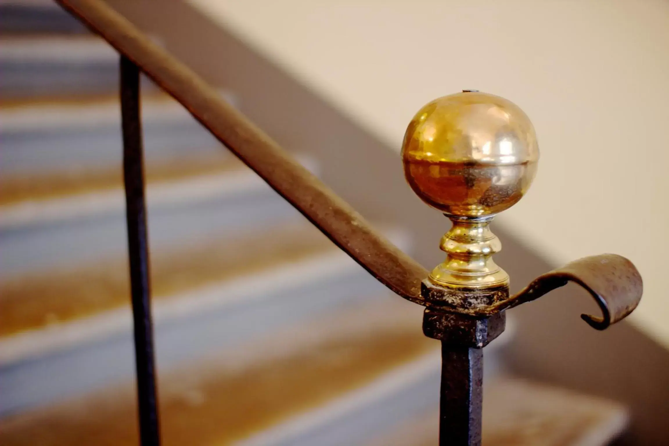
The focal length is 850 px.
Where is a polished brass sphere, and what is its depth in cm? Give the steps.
Pixel: (470, 154)
Endpoints: (402, 155), (538, 152)
Span in the image = √((538 − 402)² + (155 − 152)²) = 136 px
True span ≈ 9.8 cm
Distance from the camera = focal length × true span / span in the image = 850 × 9.8 / 136 = 61.2 cm
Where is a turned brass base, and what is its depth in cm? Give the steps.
Pixel: (469, 255)
Endpoints: (467, 287), (472, 217)
Span in the image = √((472 − 467)² + (287 − 217)²) = 70 px
True span ≈ 5.4 cm
Distance from the camera = focal length × true span / span in the image = 850 × 5.4 / 70 = 65.6 cm
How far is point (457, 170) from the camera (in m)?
0.607
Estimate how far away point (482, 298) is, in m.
0.630
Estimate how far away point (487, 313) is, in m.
0.626
